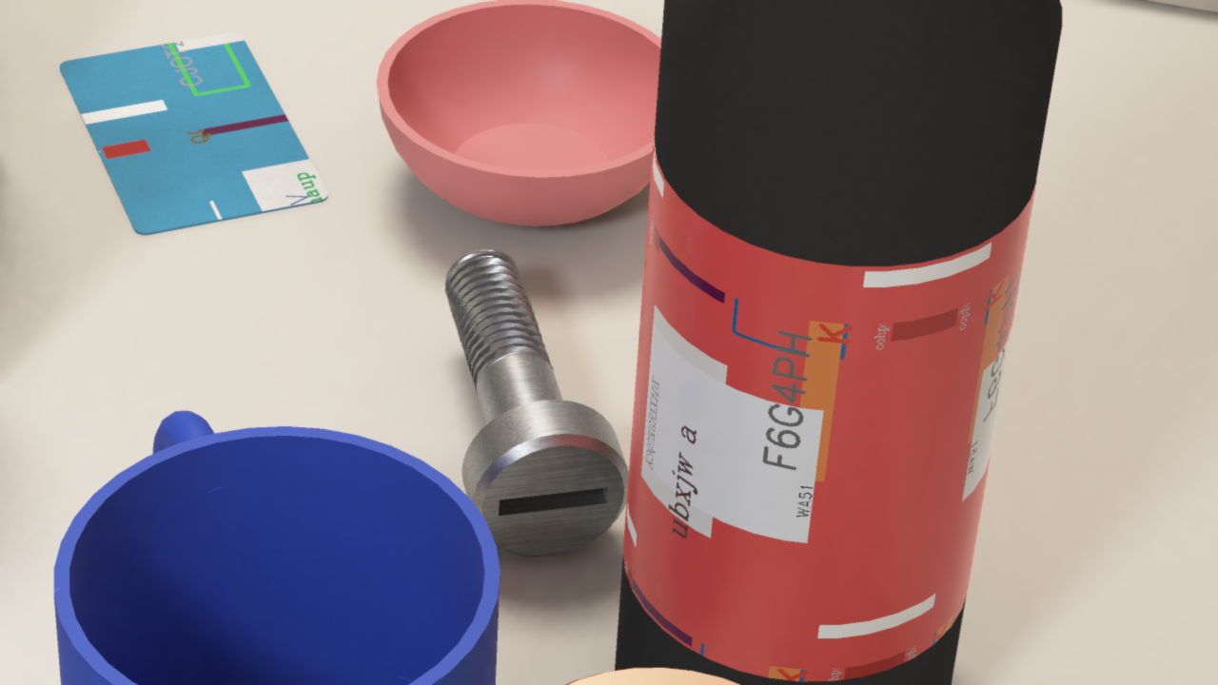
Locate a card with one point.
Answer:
(191, 133)

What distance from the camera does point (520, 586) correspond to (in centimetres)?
74.0

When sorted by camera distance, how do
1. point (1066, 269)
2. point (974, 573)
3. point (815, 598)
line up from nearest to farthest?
point (815, 598), point (974, 573), point (1066, 269)

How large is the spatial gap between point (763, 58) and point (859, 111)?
0.066 feet

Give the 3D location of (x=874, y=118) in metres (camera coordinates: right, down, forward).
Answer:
(0.048, -0.041, 0.574)

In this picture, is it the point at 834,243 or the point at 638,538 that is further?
the point at 638,538

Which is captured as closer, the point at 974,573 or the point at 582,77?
the point at 974,573

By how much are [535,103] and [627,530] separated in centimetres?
23.0

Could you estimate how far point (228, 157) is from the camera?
86.7 centimetres

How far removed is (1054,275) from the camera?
0.846 m

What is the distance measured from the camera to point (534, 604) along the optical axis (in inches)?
28.97

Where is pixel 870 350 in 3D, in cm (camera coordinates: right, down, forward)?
(5.0, 0.2, 60.8)

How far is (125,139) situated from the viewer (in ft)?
2.857

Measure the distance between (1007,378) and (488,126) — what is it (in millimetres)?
167

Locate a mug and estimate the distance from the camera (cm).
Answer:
(276, 566), 67.1 cm

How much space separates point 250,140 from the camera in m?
0.874

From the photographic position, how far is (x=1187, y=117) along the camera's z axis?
2.978ft

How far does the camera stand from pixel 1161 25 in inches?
37.23

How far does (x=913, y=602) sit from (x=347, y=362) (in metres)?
0.199
